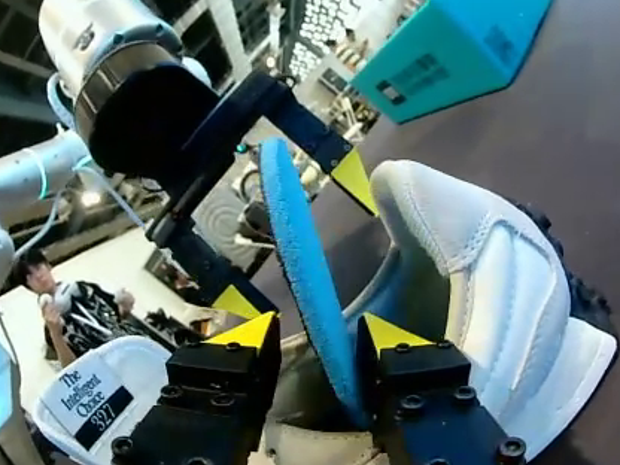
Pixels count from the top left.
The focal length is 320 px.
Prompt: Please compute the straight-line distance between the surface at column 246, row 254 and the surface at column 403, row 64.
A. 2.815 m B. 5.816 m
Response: A. 2.815 m

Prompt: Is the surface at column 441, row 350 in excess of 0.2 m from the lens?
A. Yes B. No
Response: B. No

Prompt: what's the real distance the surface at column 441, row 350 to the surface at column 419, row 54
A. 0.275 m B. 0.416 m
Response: B. 0.416 m

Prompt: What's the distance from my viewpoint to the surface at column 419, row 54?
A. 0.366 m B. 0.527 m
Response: A. 0.366 m

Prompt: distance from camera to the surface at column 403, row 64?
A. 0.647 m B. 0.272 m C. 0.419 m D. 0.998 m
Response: C. 0.419 m

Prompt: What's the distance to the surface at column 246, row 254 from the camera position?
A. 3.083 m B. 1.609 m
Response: A. 3.083 m

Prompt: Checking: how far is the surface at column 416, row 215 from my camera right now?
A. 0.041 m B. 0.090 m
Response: B. 0.090 m

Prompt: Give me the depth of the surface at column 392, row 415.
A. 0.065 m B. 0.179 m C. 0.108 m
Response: A. 0.065 m

